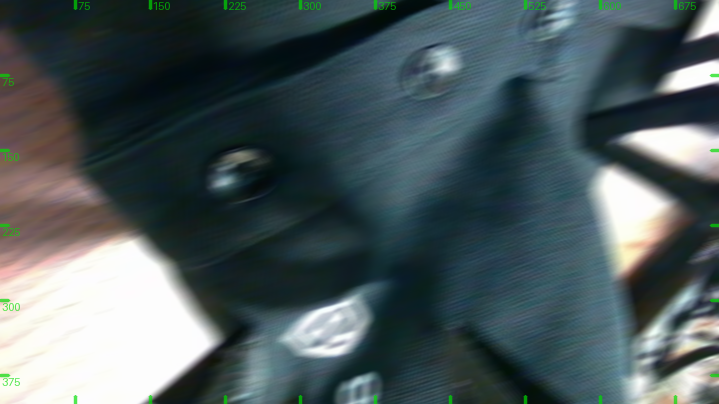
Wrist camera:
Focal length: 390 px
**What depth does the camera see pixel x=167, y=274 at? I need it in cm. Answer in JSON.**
{"estimate_cm": 11.8}

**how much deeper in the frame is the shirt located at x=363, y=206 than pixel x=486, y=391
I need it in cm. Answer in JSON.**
{"estimate_cm": 2.3}

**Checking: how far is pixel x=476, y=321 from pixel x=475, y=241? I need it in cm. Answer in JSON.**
{"estimate_cm": 2.1}

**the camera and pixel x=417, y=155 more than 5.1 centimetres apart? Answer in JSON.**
{"estimate": true}

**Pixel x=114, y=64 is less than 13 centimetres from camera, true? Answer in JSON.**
{"estimate": true}

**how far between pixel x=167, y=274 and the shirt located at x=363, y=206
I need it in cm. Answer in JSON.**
{"estimate_cm": 6.9}

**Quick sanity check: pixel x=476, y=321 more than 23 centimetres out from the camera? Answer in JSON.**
{"estimate": false}

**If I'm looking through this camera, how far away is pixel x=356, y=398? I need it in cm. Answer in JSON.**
{"estimate_cm": 10.5}

